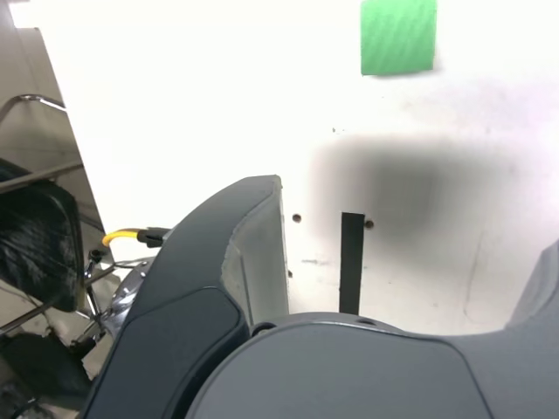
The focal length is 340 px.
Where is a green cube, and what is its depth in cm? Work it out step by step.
Position in the image: (397, 35)
Endpoints: (360, 38), (435, 38)
Size in pixels = 435 - 360 = 75 px
Physical size: about 4.1 cm
Distance from the camera = focal length * physical size / size in pixels = 340 * 4.1 / 75 = 18.6 cm
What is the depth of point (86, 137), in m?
0.345
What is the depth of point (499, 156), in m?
0.239
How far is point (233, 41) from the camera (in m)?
0.258
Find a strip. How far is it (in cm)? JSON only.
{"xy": [352, 261], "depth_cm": 31.7}
